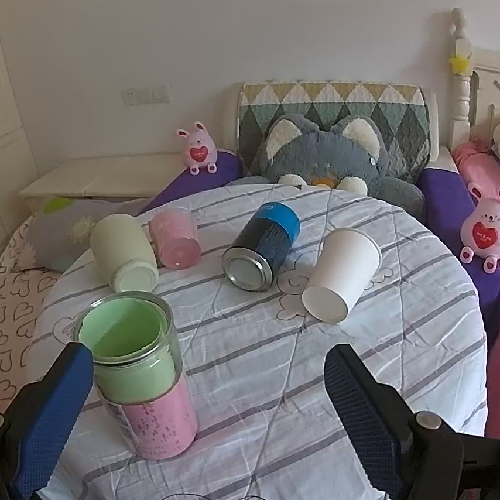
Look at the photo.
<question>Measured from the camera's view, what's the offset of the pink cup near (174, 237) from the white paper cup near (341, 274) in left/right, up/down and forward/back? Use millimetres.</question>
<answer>left: 175 mm, up: 41 mm, forward: 118 mm</answer>
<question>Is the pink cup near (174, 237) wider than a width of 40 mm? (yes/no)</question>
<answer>yes</answer>
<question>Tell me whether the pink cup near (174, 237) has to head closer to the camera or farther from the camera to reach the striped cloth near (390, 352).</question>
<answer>closer</answer>
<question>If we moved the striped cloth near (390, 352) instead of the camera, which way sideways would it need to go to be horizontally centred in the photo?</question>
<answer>left</answer>
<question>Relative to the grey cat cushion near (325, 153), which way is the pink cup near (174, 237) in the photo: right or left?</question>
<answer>left</answer>
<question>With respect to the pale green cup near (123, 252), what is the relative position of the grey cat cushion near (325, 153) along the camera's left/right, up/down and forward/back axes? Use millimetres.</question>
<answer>right: 448 mm, up: 296 mm, forward: 564 mm</answer>
